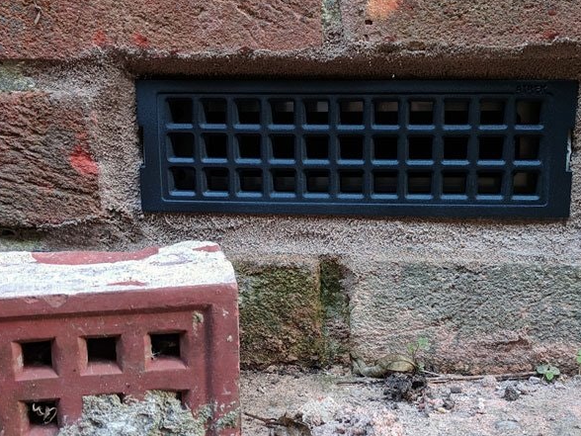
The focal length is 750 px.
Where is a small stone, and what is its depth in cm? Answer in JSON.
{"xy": [362, 433], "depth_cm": 31.1}
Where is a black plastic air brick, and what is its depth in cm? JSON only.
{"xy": [358, 147], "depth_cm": 37.9}
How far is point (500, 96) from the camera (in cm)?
36.2
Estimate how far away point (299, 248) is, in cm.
37.9
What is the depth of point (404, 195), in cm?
37.4
